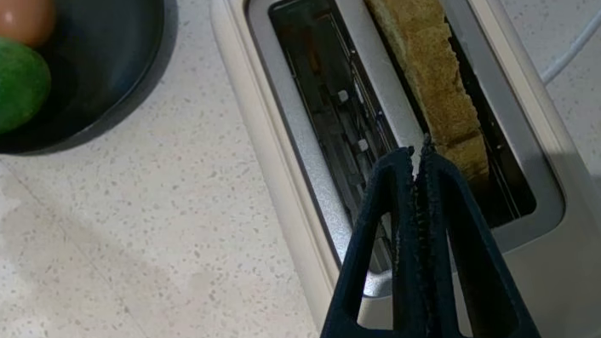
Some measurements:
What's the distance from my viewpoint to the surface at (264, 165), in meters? 0.232
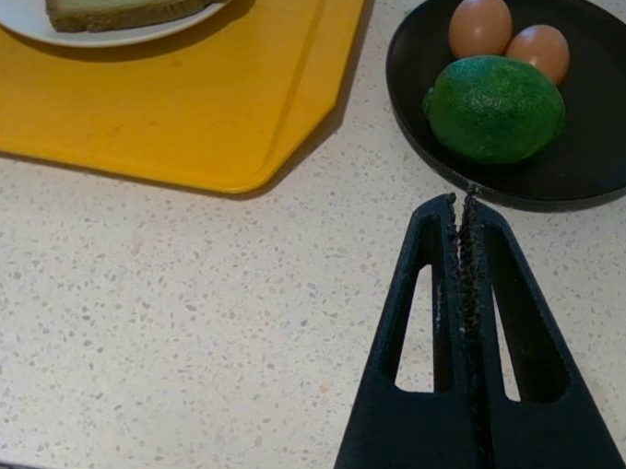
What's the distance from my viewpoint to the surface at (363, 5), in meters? 0.458
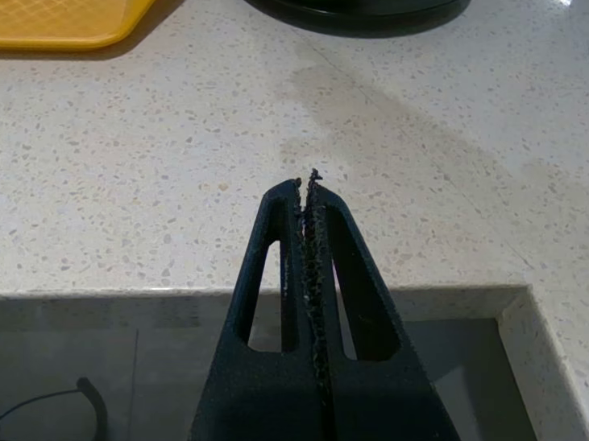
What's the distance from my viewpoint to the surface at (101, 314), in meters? 0.232
